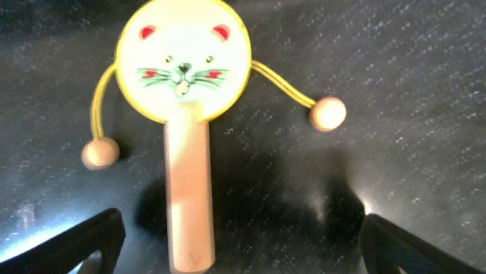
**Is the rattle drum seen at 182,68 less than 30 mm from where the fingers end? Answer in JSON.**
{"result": false}

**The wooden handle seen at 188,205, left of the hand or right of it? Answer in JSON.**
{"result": "left"}

